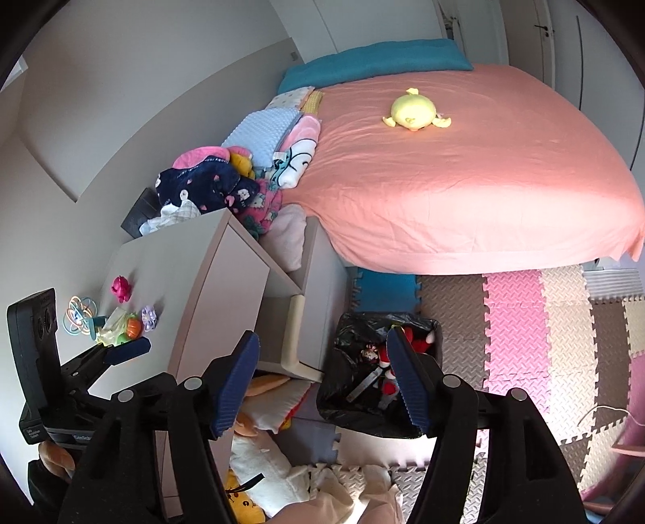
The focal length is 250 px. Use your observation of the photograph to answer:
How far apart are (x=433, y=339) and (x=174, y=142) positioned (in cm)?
113.1

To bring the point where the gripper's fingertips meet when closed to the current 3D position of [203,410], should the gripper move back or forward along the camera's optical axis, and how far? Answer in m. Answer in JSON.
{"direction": "back", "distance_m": 0.065}

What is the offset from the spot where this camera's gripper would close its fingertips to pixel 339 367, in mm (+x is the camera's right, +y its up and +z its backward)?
(50, -257, -583)

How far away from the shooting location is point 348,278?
1.043 metres

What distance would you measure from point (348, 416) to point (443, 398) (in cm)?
66.2

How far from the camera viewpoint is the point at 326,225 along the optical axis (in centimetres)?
79.0

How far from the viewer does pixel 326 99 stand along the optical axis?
1191 millimetres

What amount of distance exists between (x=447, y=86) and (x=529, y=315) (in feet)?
3.793

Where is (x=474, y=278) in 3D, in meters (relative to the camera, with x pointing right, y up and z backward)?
(0.609, -0.033, -0.858)

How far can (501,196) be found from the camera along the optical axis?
1.819ft

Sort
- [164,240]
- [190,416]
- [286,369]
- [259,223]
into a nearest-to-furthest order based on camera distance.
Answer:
[190,416], [164,240], [286,369], [259,223]

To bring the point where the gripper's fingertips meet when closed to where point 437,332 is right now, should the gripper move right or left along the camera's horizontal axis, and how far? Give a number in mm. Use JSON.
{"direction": "right", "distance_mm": 330}

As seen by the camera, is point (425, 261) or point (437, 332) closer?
point (437, 332)

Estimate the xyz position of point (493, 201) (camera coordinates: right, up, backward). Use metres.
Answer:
(0.496, 0.200, -0.574)

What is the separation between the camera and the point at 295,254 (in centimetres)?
67.9

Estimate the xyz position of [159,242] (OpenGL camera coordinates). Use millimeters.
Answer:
(-346, 59, -441)

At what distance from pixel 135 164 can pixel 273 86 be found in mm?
1263

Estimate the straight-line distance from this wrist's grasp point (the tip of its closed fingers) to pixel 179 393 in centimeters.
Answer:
8.1

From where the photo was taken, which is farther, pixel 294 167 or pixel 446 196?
pixel 294 167

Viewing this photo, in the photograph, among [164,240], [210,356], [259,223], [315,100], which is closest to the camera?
[210,356]

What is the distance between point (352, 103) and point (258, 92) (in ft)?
2.079

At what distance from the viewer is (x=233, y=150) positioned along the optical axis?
698mm

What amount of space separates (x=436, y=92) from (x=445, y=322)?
42.16 inches

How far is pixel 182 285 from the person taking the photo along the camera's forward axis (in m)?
0.333

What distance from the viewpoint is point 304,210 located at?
768 mm

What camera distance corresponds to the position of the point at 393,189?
2.181ft
